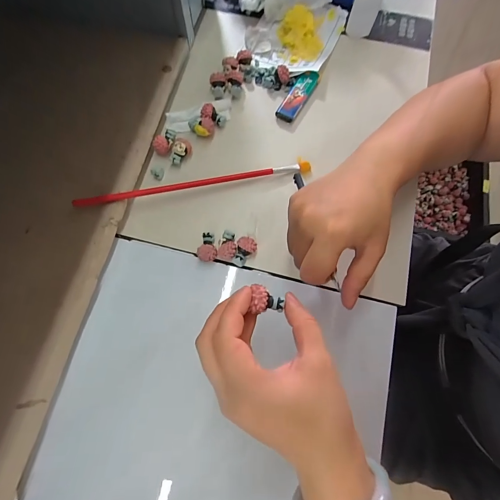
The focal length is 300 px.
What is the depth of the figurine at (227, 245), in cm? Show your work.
Edges: (233, 232), (223, 260)
Actual size ≈ 3.0 cm
Size in the image = √((233 - 223)² + (260 - 232)²) = 30 px
Distance from the camera = focal length × actual size / size in the image = 300 × 3.0 / 30 = 30.0 cm
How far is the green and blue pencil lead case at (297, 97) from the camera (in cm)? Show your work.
Edges: (314, 71), (284, 121)
Actual size ≈ 6.9 cm
Size in the image = √((314 - 284)² + (121 - 71)²) = 58 px
Distance from the camera = focal length × actual size / size in the image = 300 × 6.9 / 58 = 35.7 cm
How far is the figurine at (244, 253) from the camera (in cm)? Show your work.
Edges: (242, 236), (242, 266)
Actual size ≈ 3.0 cm
Size in the image = 266 - 236 = 30 px
Distance from the camera = focal length × actual size / size in the image = 300 × 3.0 / 30 = 30.0 cm
